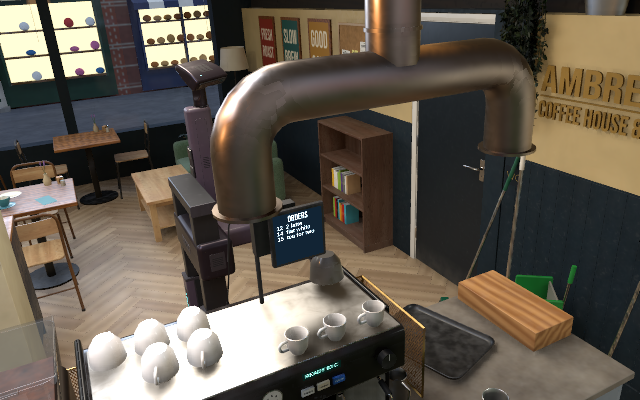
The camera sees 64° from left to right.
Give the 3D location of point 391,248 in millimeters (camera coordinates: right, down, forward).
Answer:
(642, 435, 4633)

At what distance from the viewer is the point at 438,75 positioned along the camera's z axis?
113.9cm

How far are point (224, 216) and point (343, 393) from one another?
0.764 m

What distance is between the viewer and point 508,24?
292.5 cm

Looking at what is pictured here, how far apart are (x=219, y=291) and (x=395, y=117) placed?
249.5 cm

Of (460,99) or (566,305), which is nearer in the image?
(566,305)

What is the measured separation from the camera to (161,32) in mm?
12964

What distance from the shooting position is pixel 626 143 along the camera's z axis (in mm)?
2506

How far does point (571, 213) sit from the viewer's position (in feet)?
9.434

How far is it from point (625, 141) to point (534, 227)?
2.612ft

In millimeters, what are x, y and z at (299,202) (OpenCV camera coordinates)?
(-228, 28, 5748)

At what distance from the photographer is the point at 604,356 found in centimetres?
187.8

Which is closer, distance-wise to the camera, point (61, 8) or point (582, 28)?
point (582, 28)

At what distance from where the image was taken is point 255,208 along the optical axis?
1038mm

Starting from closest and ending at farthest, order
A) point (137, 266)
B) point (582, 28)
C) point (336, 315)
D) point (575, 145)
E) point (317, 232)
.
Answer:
point (336, 315) < point (317, 232) < point (582, 28) < point (575, 145) < point (137, 266)

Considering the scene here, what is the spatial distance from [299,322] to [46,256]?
10.201 feet

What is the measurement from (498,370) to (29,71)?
13.001m

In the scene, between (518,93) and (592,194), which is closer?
(518,93)

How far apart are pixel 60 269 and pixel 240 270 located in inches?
63.78

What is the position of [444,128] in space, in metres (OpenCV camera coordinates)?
(0.898, -0.516, 3.722)

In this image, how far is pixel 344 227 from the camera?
488.6cm

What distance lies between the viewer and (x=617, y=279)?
106.56 inches

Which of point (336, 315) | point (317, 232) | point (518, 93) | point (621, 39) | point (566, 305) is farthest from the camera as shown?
point (566, 305)
